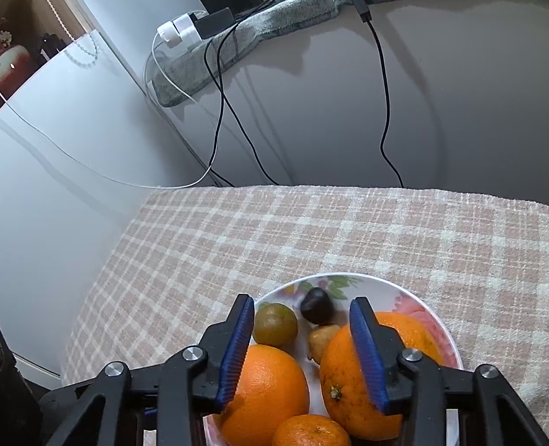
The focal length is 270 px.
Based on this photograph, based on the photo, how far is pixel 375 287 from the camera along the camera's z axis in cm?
16.5

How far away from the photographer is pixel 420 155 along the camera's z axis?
0.35 m

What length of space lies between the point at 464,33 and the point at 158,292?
484 millimetres

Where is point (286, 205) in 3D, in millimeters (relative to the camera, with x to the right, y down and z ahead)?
(13, -20, 307)

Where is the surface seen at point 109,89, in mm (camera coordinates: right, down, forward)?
(-354, -281, 439)

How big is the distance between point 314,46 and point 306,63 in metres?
0.03

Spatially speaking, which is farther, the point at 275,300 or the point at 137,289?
the point at 137,289

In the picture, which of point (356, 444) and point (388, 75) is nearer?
point (356, 444)

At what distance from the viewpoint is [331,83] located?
1.086 ft

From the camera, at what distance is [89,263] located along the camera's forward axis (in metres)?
0.45

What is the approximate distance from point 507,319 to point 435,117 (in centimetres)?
27.2

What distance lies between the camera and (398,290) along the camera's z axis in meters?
0.15

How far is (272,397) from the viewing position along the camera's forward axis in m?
0.12

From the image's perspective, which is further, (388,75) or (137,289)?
(137,289)

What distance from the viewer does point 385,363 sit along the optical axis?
6.9 cm

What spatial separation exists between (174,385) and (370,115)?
0.38 m

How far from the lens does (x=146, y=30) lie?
45.6cm

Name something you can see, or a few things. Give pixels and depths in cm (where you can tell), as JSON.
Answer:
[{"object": "dark plum-like fruit", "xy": [316, 304], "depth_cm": 17.1}, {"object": "white cabinet", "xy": [35, 168]}, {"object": "checked cloth", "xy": [494, 264], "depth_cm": 15.3}, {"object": "floral white plate", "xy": [446, 339], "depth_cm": 11.9}]
